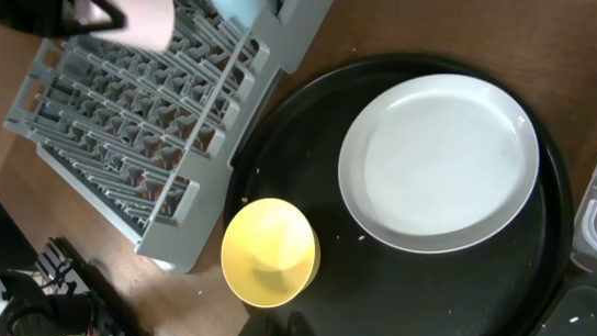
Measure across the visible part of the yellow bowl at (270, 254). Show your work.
Physical span ≈ 11.5 cm
Opposite edges: (238, 213), (298, 293)
Span in pixels = √((298 - 238)² + (293 - 213)²) = 100 px
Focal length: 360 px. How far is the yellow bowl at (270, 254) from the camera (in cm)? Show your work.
Depth = focal length · physical span / span in pixels = 360 · 11.5 / 100 = 41.4 cm
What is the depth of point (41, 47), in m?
0.66
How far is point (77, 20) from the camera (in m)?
0.34
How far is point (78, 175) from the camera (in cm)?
63.8
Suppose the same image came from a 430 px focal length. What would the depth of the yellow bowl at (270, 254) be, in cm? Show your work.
Depth = focal length · physical span / span in pixels = 430 · 11.5 / 100 = 49.5 cm
